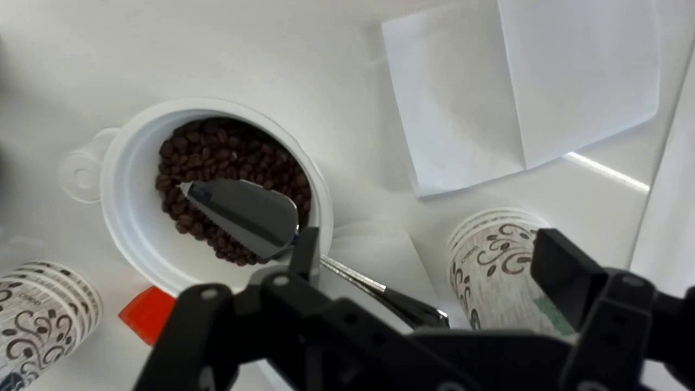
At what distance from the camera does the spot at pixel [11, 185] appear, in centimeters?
Approximately 32.7 centimeters.
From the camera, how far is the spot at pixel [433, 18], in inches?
It's 10.0 inches away.
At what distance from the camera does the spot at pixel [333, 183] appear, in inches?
12.1 inches.
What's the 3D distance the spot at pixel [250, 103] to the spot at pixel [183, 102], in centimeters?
Close to 6.0 centimeters.
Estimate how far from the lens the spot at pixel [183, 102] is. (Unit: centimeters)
Somewhere near 23.2 centimeters.
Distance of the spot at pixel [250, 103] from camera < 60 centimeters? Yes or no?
yes
